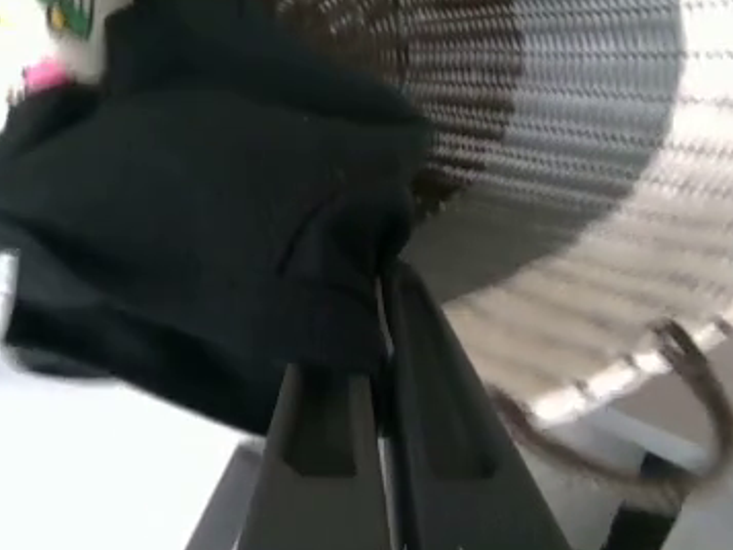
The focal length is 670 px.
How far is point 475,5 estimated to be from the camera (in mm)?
639

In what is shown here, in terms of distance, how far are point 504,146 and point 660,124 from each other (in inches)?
5.50

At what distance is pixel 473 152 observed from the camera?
2.201ft

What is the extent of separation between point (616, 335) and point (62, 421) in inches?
21.26

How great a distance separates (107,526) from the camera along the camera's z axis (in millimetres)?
705

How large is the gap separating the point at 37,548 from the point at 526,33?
2.352 ft

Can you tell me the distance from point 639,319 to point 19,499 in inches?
24.00

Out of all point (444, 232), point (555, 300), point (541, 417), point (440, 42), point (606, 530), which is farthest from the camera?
point (606, 530)

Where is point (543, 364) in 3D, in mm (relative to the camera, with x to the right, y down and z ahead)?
(93, 48, 361)

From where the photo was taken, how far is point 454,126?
69.3 centimetres

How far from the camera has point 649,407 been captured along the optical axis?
1043mm

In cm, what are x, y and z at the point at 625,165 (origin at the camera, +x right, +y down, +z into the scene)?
(21.1, -9.0, 56.7)

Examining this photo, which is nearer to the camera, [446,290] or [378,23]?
[446,290]

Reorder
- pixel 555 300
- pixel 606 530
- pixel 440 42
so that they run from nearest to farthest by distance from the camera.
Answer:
1. pixel 555 300
2. pixel 440 42
3. pixel 606 530

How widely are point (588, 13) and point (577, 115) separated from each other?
0.09m

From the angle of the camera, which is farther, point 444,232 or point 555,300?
point 444,232

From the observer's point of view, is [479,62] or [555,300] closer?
[555,300]

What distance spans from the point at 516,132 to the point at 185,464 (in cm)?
50.3

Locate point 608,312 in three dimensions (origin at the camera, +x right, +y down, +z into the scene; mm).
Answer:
(145, 23, 413)

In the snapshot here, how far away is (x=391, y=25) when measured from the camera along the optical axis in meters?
0.70

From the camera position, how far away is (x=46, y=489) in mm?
661

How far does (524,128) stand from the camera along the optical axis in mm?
649

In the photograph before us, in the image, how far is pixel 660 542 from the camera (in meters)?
1.12
